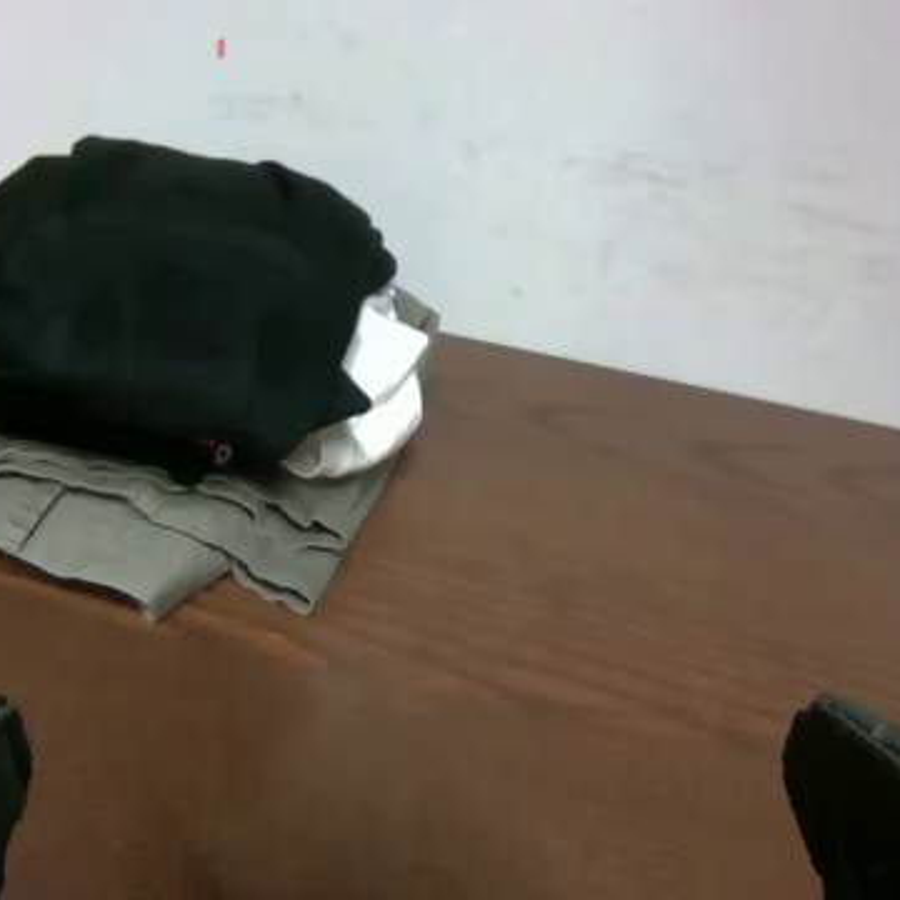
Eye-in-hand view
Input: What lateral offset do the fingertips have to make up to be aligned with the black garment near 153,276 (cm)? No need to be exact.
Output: Left by 11 centimeters.
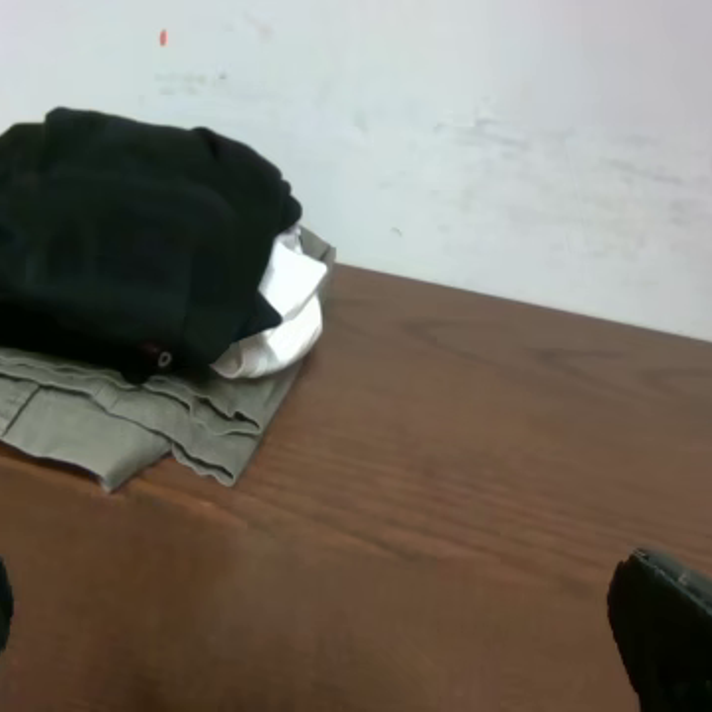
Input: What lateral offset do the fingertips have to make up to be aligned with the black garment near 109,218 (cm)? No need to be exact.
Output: Left by 11 centimeters.
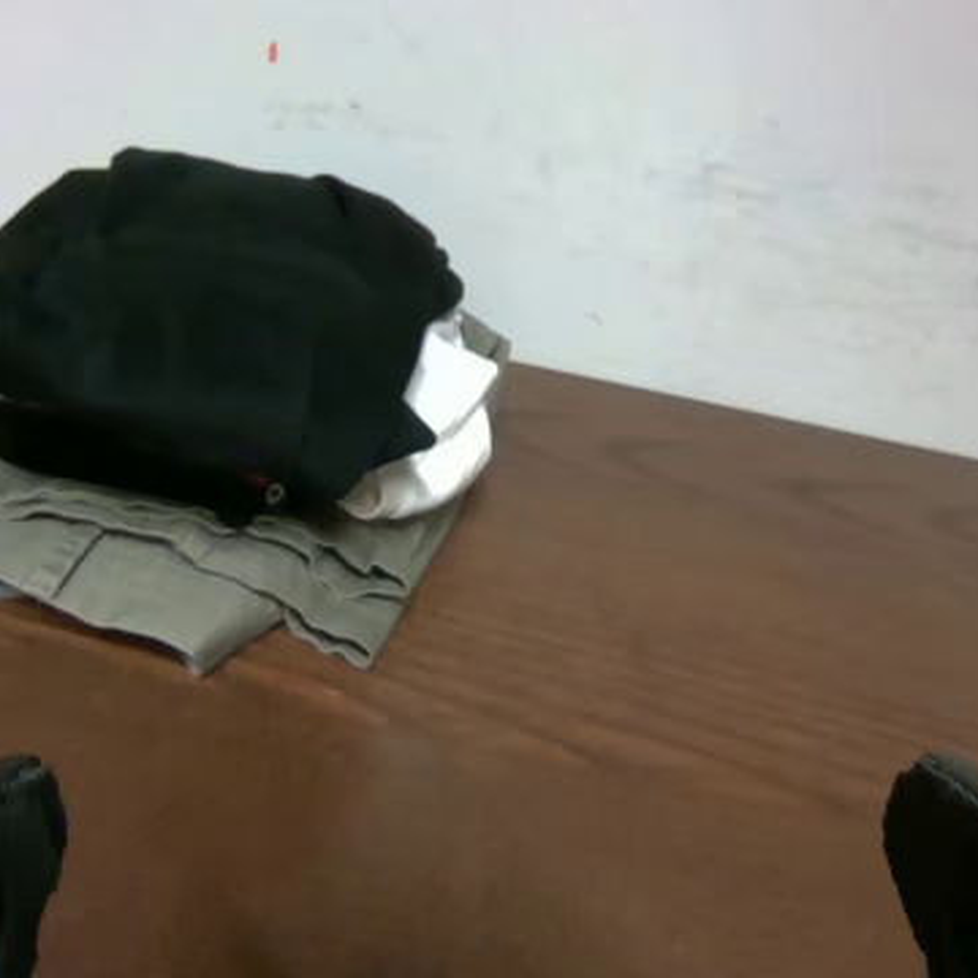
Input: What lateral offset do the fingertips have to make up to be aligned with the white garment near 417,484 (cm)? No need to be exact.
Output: Left by 3 centimeters.
